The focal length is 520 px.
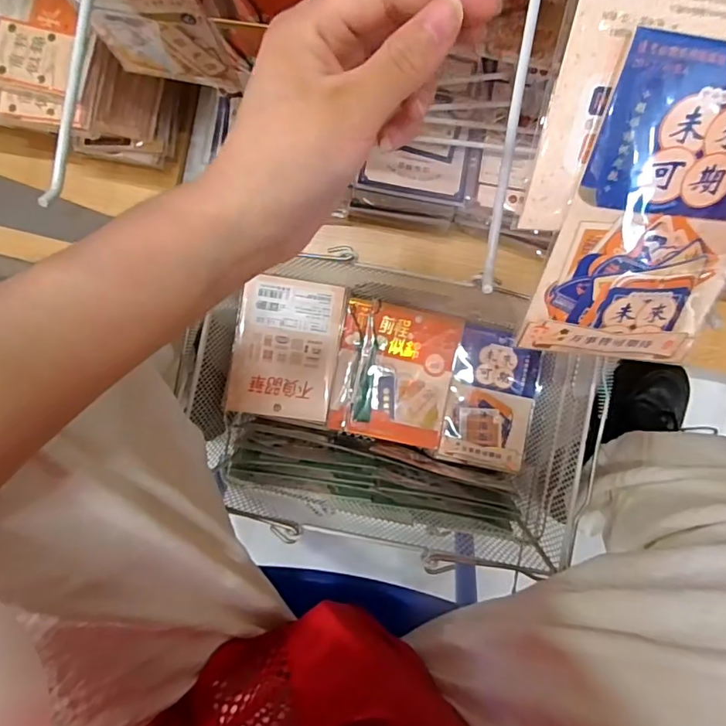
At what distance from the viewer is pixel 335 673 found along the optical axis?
36.0 cm

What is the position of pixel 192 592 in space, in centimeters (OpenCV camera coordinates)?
(-10.9, 14.7, 35.1)

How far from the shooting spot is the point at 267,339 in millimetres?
513

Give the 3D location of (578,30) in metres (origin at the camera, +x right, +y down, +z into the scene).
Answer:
(0.075, -0.116, 0.168)

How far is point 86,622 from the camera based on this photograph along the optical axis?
30.6 cm

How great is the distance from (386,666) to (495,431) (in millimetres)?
254

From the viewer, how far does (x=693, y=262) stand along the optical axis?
8.82 inches

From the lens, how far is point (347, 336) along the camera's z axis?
0.536 meters

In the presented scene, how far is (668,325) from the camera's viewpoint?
0.808 feet

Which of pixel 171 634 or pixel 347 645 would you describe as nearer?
pixel 171 634

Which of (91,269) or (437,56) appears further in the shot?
(91,269)

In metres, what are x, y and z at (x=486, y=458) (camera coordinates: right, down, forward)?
(0.132, 0.098, 0.549)

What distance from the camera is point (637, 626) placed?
0.324 m

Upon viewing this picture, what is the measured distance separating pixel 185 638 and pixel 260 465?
0.190 m

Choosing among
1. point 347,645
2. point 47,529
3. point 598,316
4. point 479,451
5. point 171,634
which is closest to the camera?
point 598,316

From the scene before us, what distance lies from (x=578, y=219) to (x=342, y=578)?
0.399 m

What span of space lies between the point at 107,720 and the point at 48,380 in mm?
227

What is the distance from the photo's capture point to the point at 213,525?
38.0 cm

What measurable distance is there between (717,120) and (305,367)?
0.398 metres

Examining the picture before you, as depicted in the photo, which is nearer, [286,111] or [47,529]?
[286,111]

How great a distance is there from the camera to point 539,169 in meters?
0.196

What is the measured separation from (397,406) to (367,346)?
0.224ft

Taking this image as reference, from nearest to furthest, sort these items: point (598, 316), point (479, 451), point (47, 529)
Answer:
1. point (598, 316)
2. point (47, 529)
3. point (479, 451)
